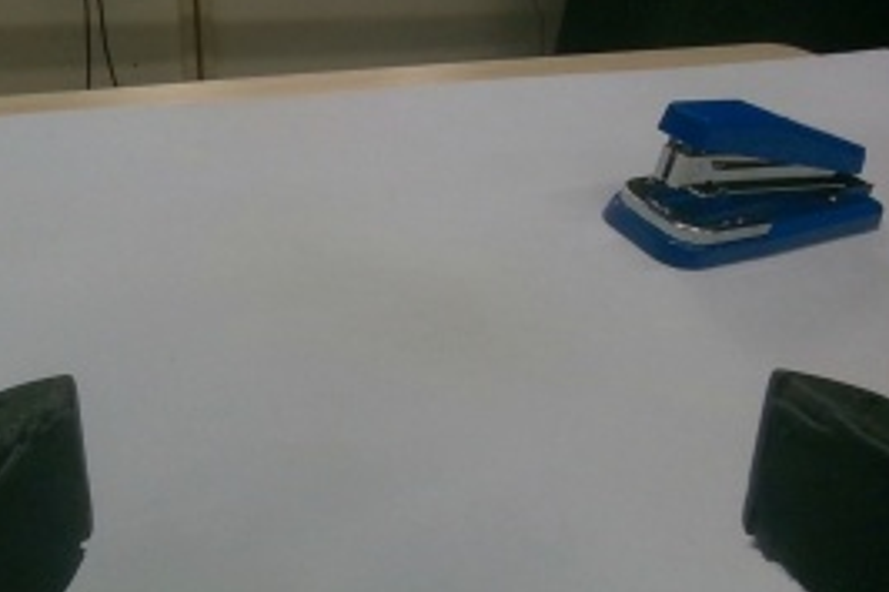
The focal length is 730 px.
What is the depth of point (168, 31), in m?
1.41
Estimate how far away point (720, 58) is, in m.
0.62
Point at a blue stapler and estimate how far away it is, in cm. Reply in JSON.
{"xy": [753, 192], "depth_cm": 31.7}
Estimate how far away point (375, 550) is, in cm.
18.5
